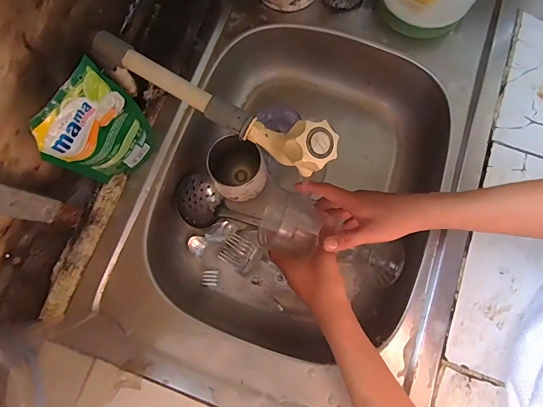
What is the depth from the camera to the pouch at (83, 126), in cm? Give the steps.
Edge pixels: (53, 95), (139, 166)
Real size across the line of sight ≈ 13.6 cm
Size in pixels = √((139 - 53)² + (166 - 95)²) = 112 px
Focal length ≈ 360 px
Depth = focal length × real size / size in pixels = 360 × 13.6 / 112 = 43.7 cm
